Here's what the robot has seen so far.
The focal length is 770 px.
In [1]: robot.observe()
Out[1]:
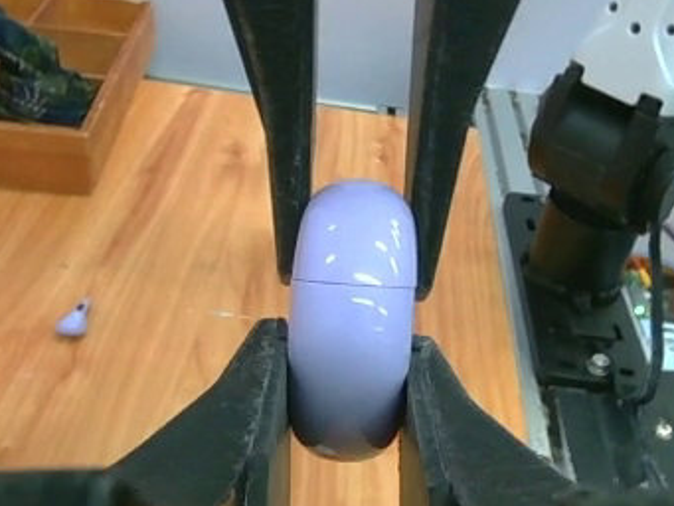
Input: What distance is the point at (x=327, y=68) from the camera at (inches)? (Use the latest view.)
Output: about 30.7 in
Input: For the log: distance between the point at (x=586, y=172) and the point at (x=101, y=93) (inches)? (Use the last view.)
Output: about 13.5 in
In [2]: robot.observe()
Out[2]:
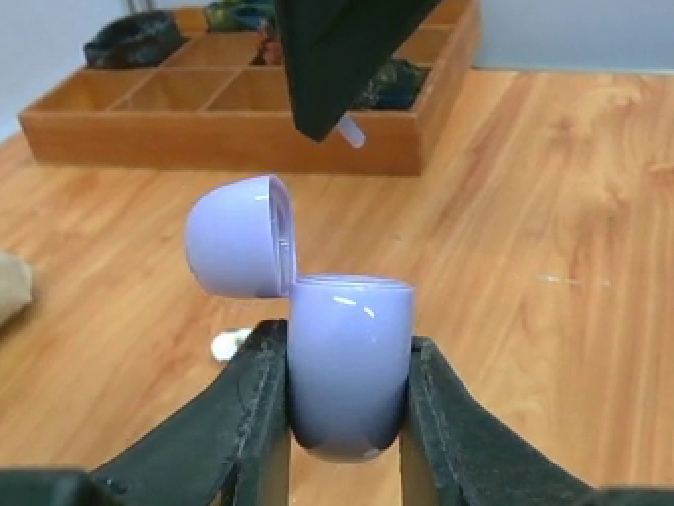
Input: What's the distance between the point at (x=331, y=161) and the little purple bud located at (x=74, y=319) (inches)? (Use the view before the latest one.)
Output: about 10.4 in
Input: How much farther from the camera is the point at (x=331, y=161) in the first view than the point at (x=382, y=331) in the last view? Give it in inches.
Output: 20.0 in
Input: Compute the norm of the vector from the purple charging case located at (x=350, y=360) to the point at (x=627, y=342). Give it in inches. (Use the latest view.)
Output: about 12.6 in
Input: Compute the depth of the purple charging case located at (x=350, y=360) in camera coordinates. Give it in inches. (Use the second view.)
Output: about 4.5 in
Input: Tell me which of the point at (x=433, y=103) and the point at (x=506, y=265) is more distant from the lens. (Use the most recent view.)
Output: the point at (x=433, y=103)
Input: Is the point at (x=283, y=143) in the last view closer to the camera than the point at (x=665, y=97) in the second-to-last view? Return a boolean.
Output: false
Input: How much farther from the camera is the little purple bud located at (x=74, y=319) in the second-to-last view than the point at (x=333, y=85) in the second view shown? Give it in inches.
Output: 6.2 in
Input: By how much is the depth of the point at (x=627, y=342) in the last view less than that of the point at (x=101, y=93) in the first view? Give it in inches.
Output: 6.5 in
